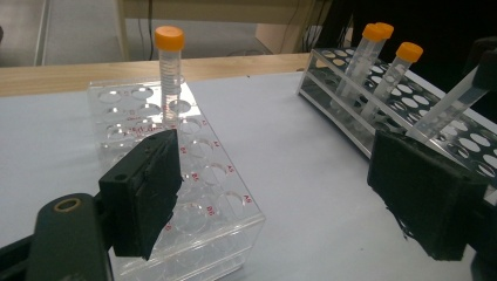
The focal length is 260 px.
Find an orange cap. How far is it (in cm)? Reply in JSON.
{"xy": [170, 35], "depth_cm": 17.9}
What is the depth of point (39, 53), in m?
1.482
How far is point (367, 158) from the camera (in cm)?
31.4
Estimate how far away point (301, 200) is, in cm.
24.9
